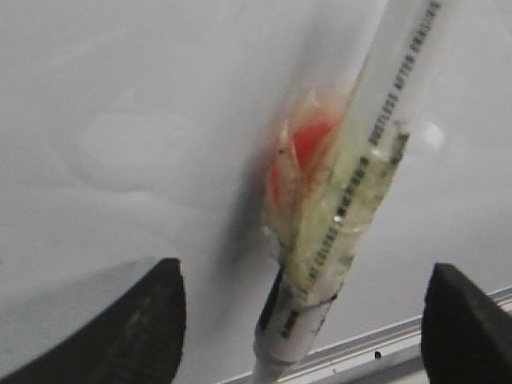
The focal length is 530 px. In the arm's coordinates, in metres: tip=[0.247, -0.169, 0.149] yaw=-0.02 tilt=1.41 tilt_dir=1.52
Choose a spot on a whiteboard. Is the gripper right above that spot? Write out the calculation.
Whiteboard: at (142, 44)
Where the gripper would land: (303, 310)
Gap right in the picture ≈ -0.042 m
Gap up in the picture ≈ 0.007 m
Picture right, in the arm's axes = (cos(yaw), sin(yaw)) = (cos(-0.02), sin(-0.02)) = (1.000, -0.020)
Picture up, in the arm's axes = (-sin(yaw), cos(yaw)) = (0.020, 1.000)
Move = gap right * picture right + gap up * picture up = -0.042 * (1.000, -0.020) + 0.007 * (0.020, 1.000) = (-0.042, 0.008) m
Target = tip + move = (0.247, -0.169) + (-0.042, 0.008) = (0.205, -0.161) m
Distance to move = sqrt((-0.042)^2 + 0.008^2) = 0.043 m
Lined up (within 0.02 m)? 0.043 >= 0.02, so no
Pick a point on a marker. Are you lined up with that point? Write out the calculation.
Marker: at (341, 151)
Where the gripper would land: (303, 310)
Gap right in the picture ≈ 0.000 m
Gap up in the picture ≈ 0.012 m
Picture right, in the arm's axes = (cos(yaw), sin(yaw)) = (cos(-0.02), sin(-0.02)) = (1.000, -0.020)
Picture up, in the arm's axes = (-sin(yaw), cos(yaw)) = (0.020, 1.000)
Move = gap right * picture right + gap up * picture up = 0.000 * (1.000, -0.020) + 0.012 * (0.020, 1.000) = (0.000, 0.012) m
Target = tip + move = (0.247, -0.169) + (0.000, 0.012) = (0.247, -0.157) m
Distance to move = sqrt(0.000^2 + 0.012^2) = 0.012 m
Lined up (within 0.02 m)? 0.012 < 0.02, so yes
